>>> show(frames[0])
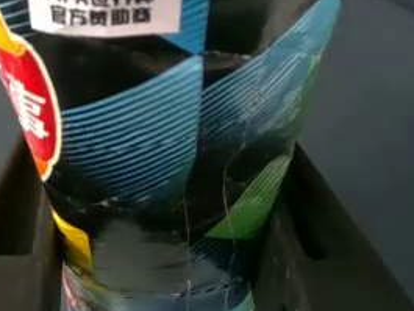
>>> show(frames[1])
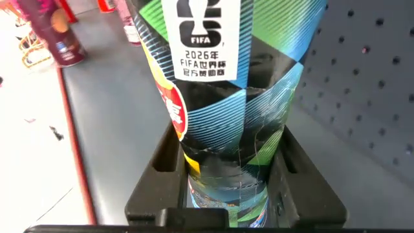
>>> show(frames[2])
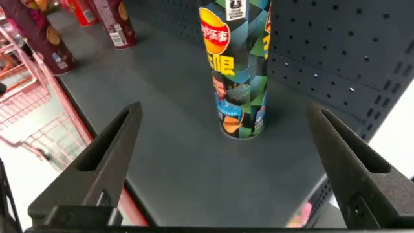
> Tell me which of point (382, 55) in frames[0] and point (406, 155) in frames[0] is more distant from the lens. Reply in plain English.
Point (382, 55) in frames[0].
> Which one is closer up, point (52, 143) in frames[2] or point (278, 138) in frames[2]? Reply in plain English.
Pretty sure it's point (278, 138) in frames[2].
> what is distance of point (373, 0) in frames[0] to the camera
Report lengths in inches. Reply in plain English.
I'd estimate 14.4 inches.
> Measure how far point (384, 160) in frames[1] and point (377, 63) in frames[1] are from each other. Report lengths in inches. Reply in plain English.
~4.4 inches
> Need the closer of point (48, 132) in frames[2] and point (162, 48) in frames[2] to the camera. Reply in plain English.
I'd say point (162, 48) in frames[2].
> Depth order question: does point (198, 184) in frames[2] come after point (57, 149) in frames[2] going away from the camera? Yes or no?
No.
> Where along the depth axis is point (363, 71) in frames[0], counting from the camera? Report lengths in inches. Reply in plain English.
The camera is 12.8 inches from point (363, 71) in frames[0].
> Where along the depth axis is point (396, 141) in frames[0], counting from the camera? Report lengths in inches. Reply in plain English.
About 11.6 inches from the camera.
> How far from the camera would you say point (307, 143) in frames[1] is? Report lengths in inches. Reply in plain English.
I'd say 10.5 inches.
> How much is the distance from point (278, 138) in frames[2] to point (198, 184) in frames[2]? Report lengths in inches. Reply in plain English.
About 5.0 inches, straight-line.
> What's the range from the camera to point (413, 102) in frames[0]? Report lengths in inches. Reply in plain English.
Estimated at 12.2 inches.
